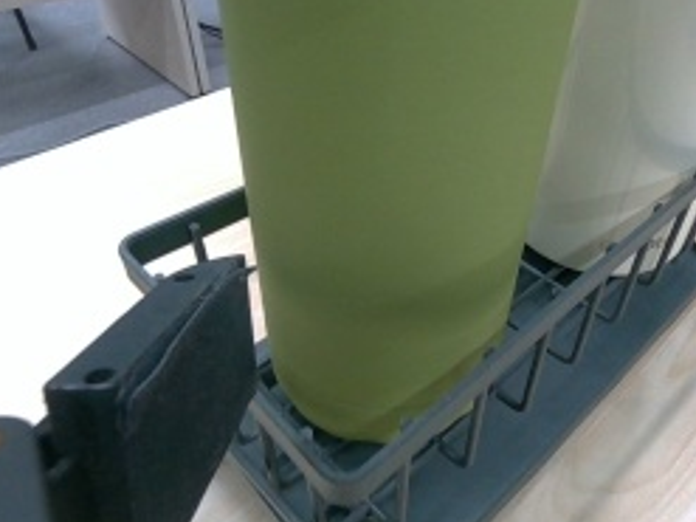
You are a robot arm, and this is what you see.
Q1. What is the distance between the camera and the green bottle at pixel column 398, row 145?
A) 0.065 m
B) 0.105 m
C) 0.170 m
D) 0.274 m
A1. B

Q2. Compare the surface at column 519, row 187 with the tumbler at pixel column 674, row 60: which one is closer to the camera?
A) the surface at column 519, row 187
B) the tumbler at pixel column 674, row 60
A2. A

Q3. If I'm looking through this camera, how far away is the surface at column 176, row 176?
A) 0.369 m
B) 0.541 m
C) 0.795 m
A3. A

